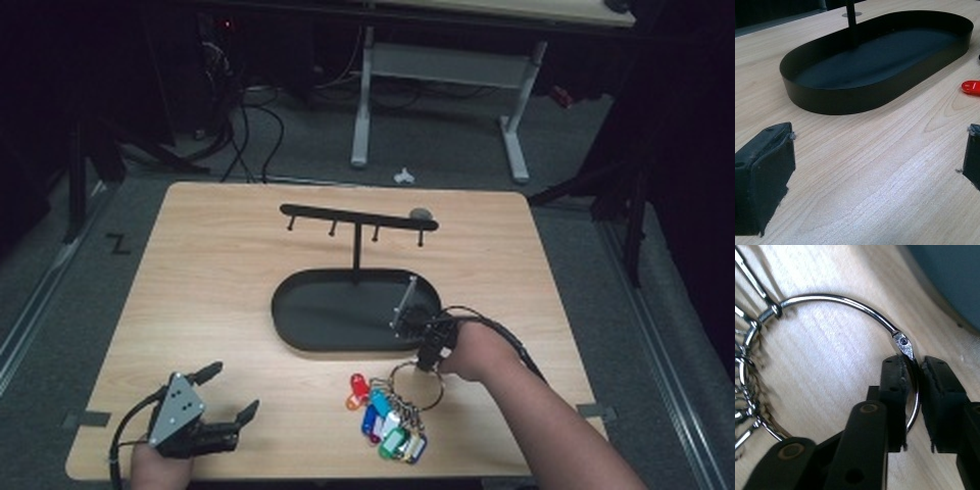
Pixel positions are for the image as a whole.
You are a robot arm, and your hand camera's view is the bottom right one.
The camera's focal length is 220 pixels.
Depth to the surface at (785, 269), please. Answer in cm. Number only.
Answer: 10.2
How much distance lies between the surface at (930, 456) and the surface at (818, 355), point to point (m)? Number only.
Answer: 0.081
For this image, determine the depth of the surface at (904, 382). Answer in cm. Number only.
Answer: 7.6
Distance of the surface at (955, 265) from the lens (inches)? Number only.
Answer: 3.5
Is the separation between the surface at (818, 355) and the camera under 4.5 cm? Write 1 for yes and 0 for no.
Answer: 0
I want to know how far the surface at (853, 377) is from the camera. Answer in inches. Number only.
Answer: 4.4
